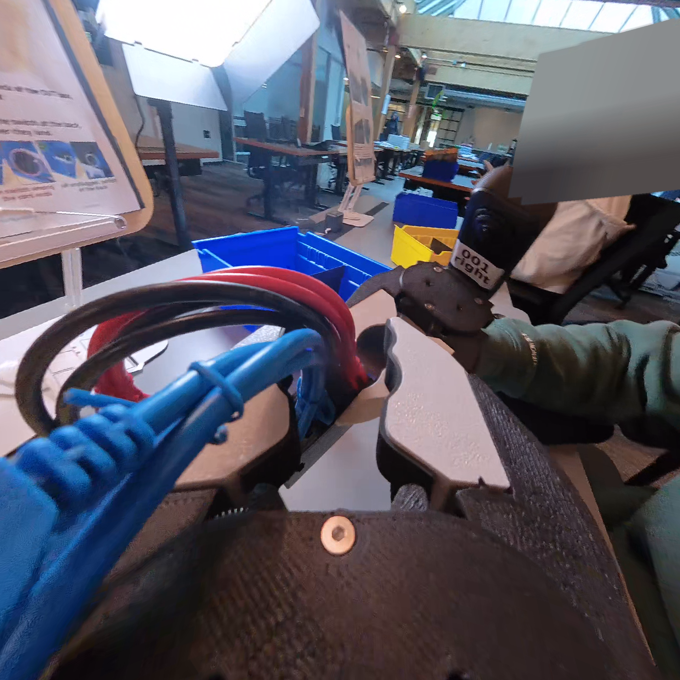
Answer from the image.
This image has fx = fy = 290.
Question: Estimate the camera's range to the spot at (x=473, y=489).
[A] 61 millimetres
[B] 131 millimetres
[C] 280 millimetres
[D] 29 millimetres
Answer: [A]

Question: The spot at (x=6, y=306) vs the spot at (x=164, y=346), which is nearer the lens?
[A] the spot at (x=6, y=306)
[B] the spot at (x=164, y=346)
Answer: [B]

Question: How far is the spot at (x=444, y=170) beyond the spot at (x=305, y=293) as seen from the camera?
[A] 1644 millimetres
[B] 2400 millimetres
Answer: [B]

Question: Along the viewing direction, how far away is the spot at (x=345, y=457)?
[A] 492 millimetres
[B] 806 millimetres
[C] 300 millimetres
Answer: [C]

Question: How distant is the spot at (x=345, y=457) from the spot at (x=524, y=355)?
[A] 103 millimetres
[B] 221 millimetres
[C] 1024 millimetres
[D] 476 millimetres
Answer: [B]

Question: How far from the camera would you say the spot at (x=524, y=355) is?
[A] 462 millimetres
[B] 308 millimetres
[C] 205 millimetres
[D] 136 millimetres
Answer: [B]

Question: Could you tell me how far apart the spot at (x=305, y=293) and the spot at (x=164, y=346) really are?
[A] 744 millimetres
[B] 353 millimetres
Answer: [B]

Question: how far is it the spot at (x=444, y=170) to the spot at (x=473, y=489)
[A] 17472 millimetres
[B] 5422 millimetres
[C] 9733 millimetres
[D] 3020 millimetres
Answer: [D]

